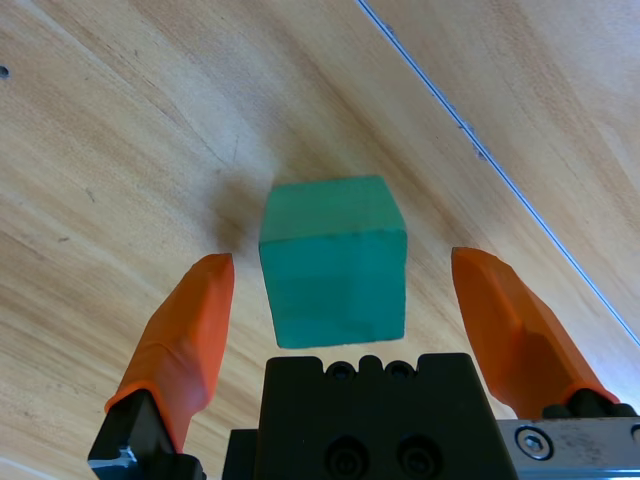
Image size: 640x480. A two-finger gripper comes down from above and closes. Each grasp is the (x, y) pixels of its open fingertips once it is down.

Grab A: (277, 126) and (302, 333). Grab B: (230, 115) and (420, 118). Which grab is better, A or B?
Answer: A

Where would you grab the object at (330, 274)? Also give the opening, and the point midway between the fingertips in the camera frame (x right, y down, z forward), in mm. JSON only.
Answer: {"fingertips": [[246, 251], [420, 234]], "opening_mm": 62, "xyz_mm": [5, 0, 139]}

